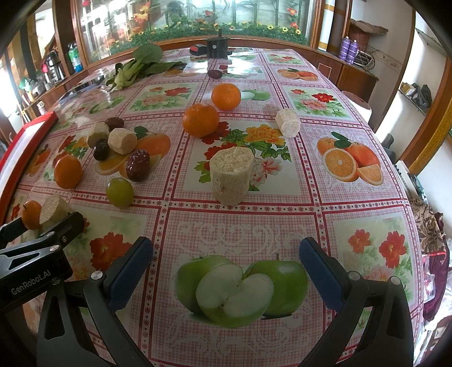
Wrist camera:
narrower than 10 mm, the chunk at [231, 166]?
no
The chunk at [231, 166], length end to end (mm)?
It comes to about 41 mm.
Find the depth of the chunk at [231, 166]. In mm, please.
Somewhere near 105 mm.
